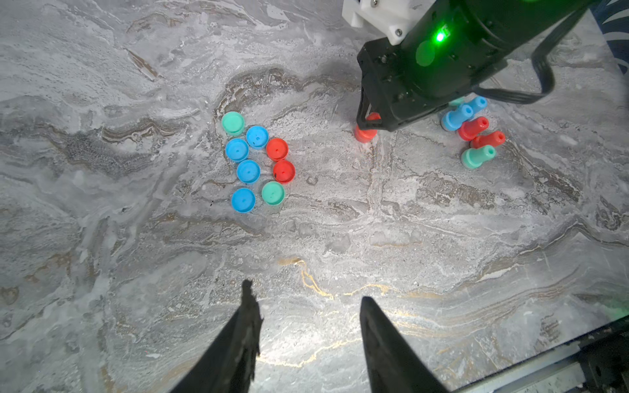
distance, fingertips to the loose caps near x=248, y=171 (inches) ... 7.3
